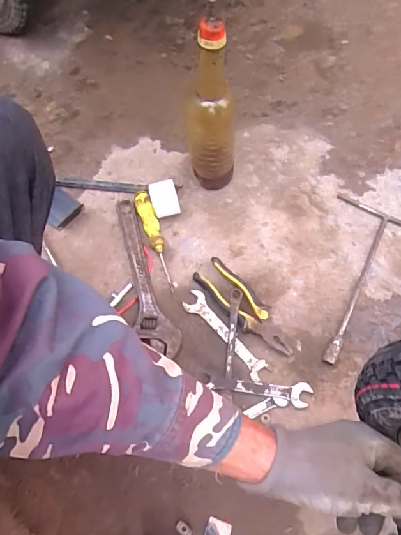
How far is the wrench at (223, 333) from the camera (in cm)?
63.9
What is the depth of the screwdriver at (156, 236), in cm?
69.0
